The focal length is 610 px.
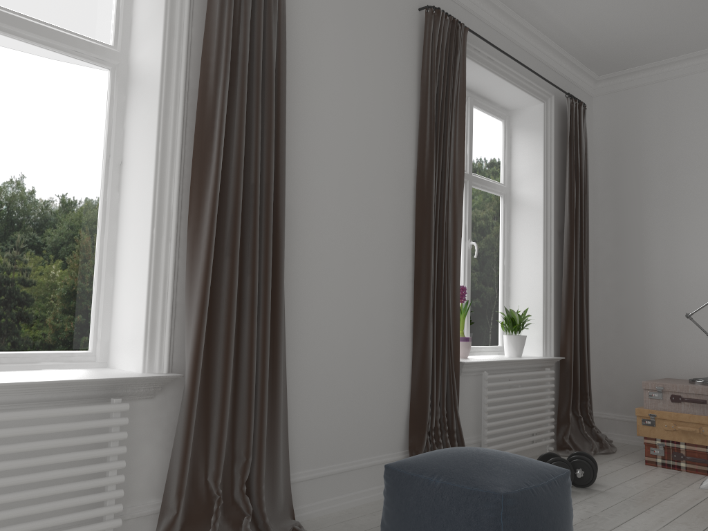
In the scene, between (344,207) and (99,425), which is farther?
(344,207)

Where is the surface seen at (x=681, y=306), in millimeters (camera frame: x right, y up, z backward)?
(2498, -314, -4678)

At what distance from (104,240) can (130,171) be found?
0.30 meters

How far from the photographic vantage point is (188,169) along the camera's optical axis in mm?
2408

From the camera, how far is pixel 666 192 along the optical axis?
482 centimetres

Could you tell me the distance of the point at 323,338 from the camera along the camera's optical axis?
2894 millimetres

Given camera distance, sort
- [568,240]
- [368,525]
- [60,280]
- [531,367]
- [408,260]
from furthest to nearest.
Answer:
1. [568,240]
2. [531,367]
3. [408,260]
4. [368,525]
5. [60,280]

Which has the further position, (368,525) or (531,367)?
(531,367)

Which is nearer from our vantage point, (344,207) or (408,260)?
(344,207)

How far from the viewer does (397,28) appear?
3.39 m

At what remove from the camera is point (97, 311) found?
2.47 meters

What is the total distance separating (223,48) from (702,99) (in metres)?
3.94

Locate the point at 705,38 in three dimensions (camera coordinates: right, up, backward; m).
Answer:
(2.56, 1.65, -4.46)

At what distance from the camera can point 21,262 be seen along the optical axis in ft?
7.51

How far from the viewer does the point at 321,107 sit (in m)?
2.94

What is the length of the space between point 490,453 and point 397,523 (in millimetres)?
425

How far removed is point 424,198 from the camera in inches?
134

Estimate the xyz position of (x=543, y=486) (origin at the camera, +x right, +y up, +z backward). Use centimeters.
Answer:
(65, -76, -211)

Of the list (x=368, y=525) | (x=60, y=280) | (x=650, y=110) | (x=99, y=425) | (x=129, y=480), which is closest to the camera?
(x=99, y=425)

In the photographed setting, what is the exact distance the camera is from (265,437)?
2.38 metres

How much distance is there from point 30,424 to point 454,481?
1.40m

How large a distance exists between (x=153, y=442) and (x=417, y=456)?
986mm

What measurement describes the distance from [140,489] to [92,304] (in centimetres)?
76
